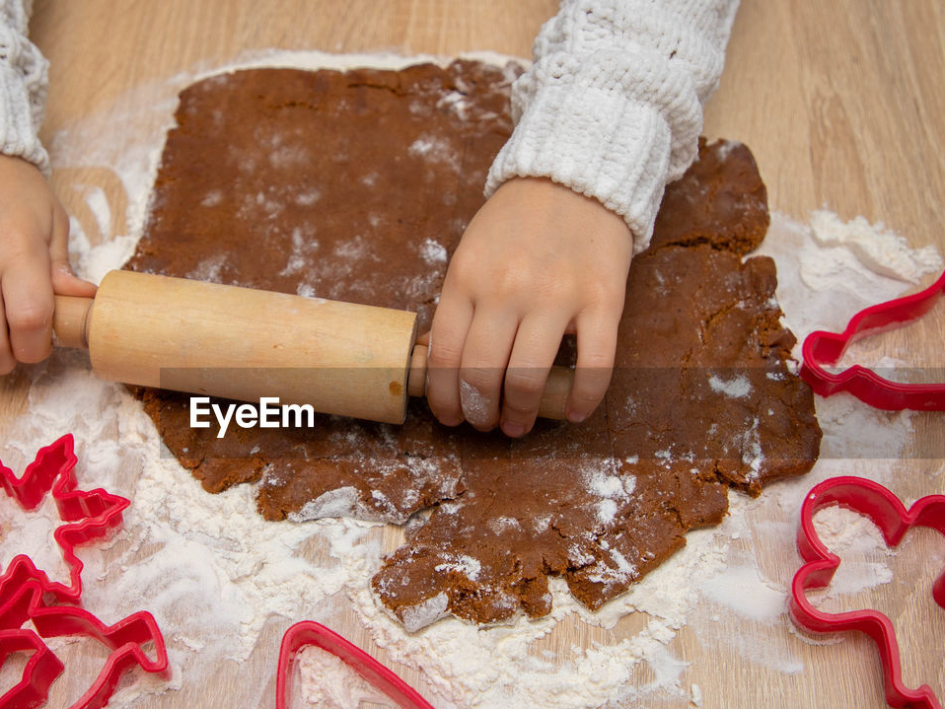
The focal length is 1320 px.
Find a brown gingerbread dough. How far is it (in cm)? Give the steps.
Pixel: (390, 248)
Edges: (168, 147), (759, 490)
Size in the image = √((759 − 168)² + (490 − 147)²) = 683 px
Actual size ≈ 29.1 cm
Depth = focal length × actual size / size in the image = 1320 × 29.1 / 683 = 56.2 cm
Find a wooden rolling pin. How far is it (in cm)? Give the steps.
Pixel: (257, 346)
Edges: (56, 316), (568, 391)
Size in the image = √((568 − 56)² + (391 − 316)²) = 517 px
Actual size ≈ 20.4 cm
Depth = focal length × actual size / size in the image = 1320 × 20.4 / 517 = 52.1 cm
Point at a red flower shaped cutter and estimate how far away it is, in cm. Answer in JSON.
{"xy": [28, 494], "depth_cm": 53.9}
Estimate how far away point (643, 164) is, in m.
0.534
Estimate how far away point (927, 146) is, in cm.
62.1
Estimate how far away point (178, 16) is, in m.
0.678
